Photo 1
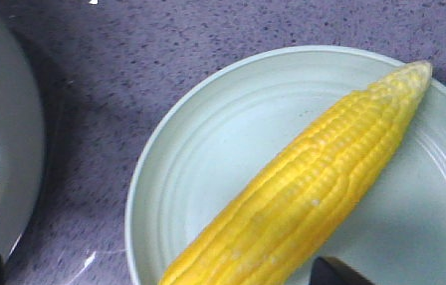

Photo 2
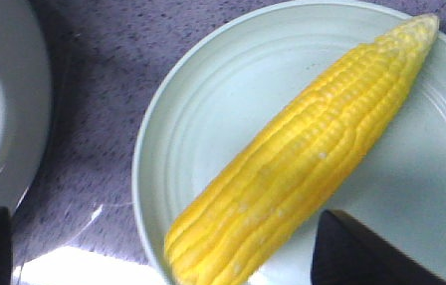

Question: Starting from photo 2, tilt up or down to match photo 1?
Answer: up

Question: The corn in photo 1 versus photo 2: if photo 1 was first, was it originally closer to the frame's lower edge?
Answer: yes

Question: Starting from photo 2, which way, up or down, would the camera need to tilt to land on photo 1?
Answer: up

